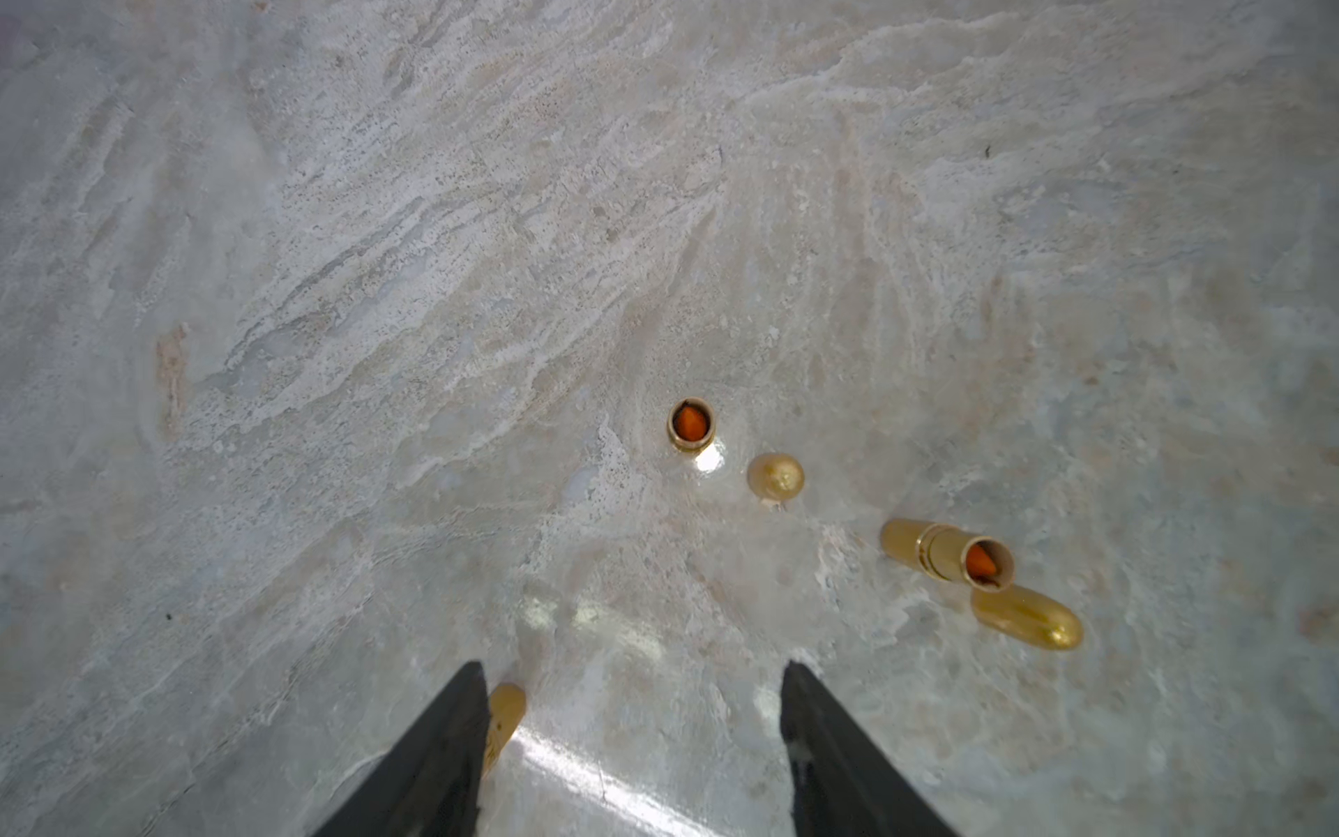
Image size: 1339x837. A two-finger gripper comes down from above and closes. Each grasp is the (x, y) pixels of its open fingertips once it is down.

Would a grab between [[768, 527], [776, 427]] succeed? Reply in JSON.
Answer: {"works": true}

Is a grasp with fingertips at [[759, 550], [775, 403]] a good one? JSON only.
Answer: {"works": true}

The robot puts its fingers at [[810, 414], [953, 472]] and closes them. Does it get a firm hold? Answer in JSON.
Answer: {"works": false, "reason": "misses"}

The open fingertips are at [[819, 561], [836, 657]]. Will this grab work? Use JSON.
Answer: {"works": false, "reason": "misses"}

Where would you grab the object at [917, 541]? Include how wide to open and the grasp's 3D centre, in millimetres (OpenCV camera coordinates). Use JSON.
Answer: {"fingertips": [[921, 605], [943, 494]], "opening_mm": 40, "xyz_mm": [112, 46, 179]}

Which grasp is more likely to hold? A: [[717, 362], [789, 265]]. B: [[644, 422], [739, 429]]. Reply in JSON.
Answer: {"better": "B", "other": "misses"}

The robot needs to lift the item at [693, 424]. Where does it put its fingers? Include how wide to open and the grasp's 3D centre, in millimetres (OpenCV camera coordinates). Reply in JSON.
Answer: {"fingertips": [[646, 421], [737, 437]], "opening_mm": 38, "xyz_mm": [21, 4, 193]}

